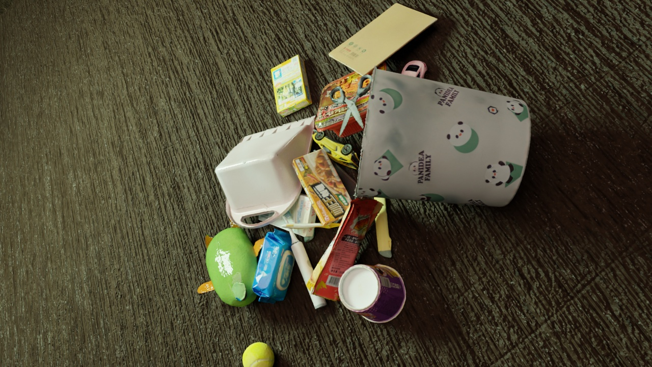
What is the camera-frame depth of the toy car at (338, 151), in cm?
102.2
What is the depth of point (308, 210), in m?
1.022
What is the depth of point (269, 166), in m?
1.022
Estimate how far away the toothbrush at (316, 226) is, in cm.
97.2
